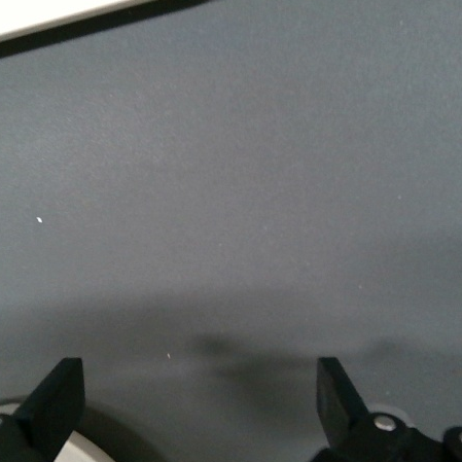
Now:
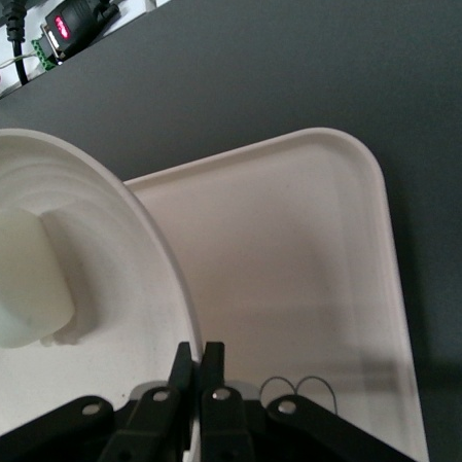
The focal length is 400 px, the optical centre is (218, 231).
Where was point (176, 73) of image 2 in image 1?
out of view
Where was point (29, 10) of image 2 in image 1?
out of view
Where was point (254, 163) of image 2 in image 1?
out of view
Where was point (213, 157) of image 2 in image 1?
out of view
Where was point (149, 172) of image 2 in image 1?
out of view
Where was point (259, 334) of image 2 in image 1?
out of view
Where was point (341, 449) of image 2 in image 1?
on the gripper
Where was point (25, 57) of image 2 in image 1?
out of view
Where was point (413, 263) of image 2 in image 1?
out of view
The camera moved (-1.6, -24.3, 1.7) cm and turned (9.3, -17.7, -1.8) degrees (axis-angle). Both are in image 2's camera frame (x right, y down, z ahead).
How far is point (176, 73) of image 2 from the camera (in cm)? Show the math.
In image 1: out of view, so can't triangulate
Depth by eye: about 26.3 cm
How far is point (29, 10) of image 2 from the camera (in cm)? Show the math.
In image 1: out of view, so can't triangulate
Depth by eye: about 36.3 cm
